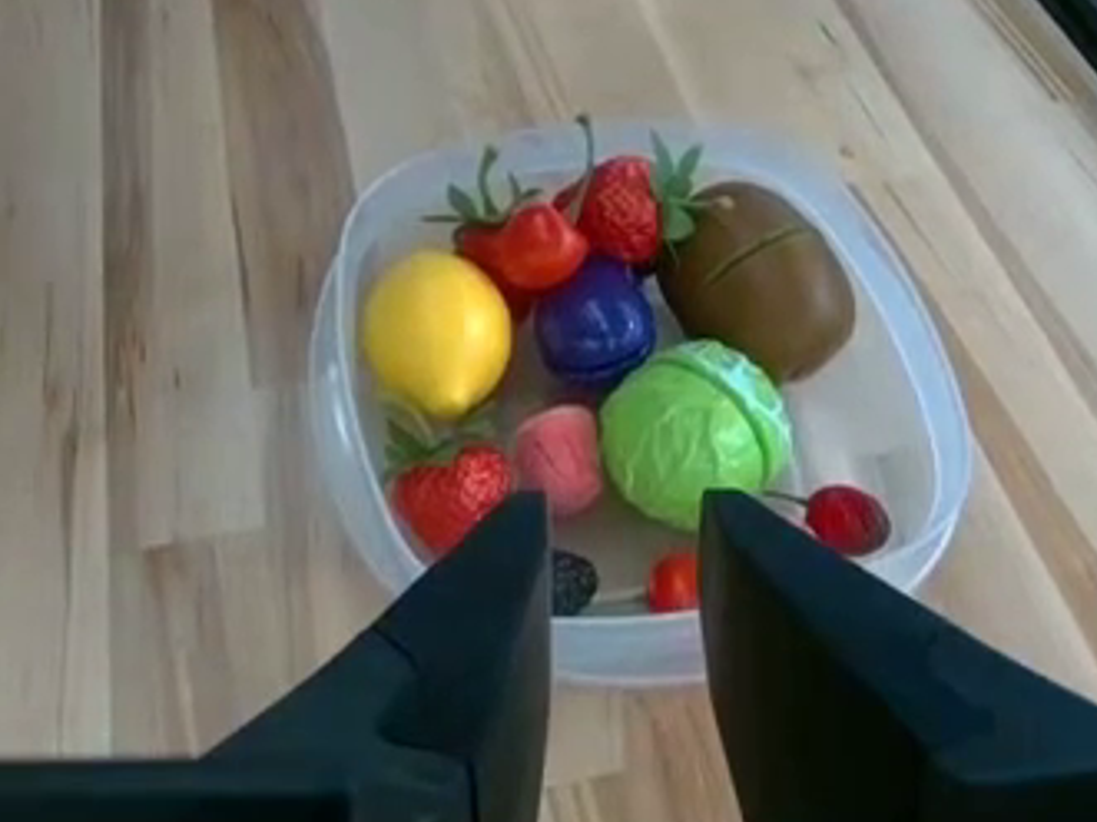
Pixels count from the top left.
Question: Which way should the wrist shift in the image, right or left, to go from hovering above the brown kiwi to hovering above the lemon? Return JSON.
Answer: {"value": "left"}

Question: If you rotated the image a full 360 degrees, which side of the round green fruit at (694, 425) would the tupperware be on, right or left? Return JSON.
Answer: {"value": "right"}

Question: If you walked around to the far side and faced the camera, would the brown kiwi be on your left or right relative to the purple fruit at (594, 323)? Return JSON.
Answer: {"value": "left"}

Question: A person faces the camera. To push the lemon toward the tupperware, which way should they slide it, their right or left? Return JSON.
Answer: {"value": "left"}

